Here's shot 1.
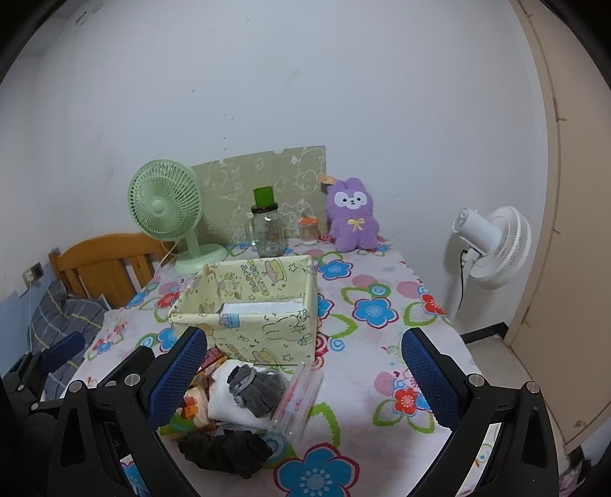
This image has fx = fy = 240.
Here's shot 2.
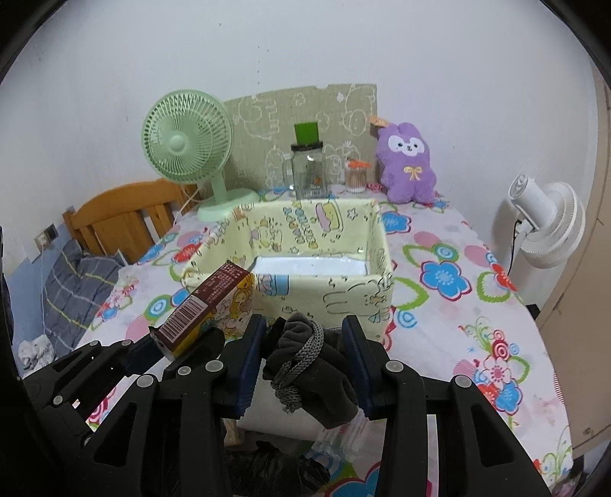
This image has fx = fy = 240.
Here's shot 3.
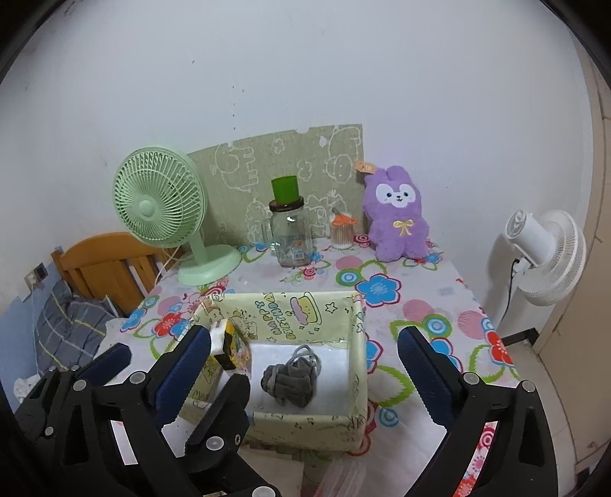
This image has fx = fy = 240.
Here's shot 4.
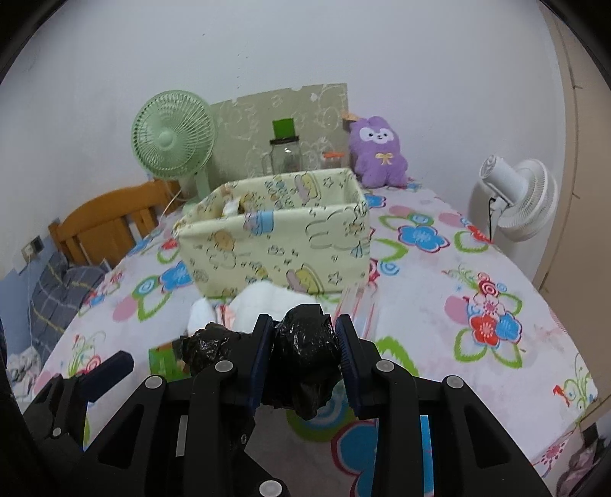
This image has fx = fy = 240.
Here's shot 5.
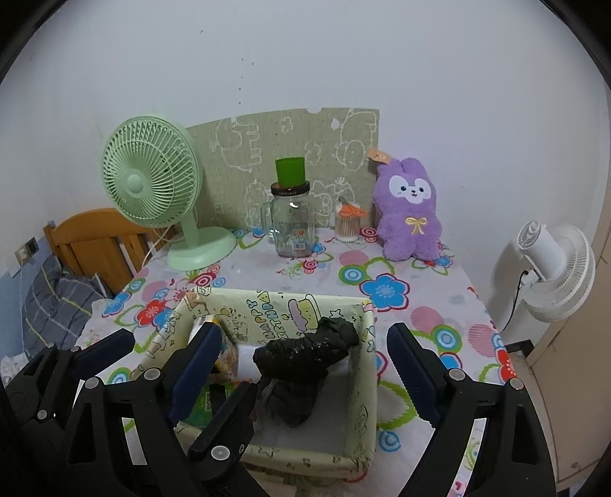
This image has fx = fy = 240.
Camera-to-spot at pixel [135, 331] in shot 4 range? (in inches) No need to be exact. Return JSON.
{"estimate_in": 9}
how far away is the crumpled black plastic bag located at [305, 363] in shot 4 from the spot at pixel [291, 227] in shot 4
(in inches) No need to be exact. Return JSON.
{"estimate_in": 5}
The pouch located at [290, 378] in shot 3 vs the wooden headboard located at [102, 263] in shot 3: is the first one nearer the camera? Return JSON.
{"estimate": true}
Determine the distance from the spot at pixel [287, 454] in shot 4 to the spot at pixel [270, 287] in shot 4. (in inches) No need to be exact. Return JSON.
{"estimate_in": 6}
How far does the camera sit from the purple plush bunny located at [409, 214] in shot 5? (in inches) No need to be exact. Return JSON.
{"estimate_in": 16}
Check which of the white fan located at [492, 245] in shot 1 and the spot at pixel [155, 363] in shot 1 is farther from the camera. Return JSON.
{"estimate": "white fan located at [492, 245] in shot 1"}
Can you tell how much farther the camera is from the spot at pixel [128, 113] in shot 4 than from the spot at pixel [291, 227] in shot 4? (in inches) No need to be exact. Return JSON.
{"estimate_in": 12}
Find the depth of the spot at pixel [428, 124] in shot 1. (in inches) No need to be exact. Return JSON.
{"estimate_in": 23}
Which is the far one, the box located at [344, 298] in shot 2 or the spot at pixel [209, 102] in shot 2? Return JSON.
{"estimate": "spot at pixel [209, 102] in shot 2"}
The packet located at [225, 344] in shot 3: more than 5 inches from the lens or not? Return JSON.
{"estimate": true}
